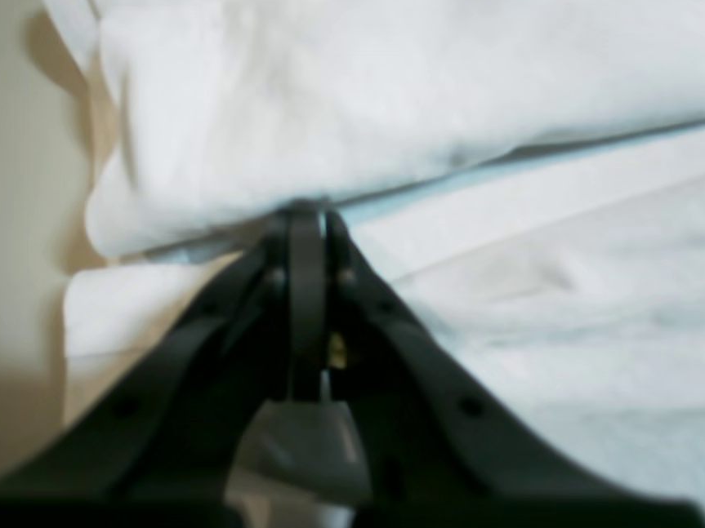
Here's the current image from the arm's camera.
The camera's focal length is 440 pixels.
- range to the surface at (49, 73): 13.6 cm
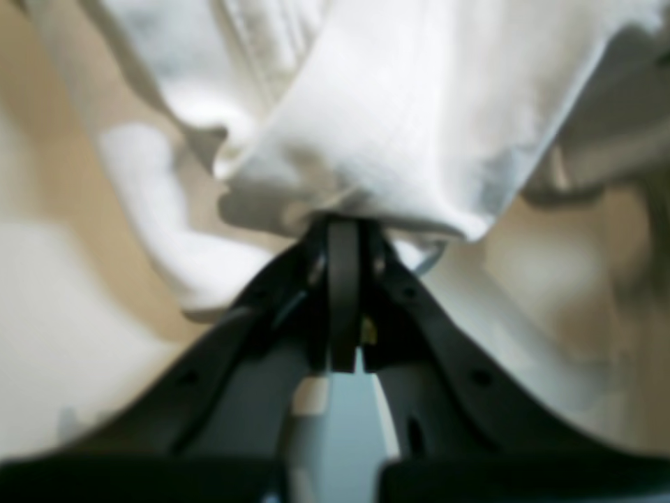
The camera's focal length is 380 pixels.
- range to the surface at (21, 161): 11.7 cm
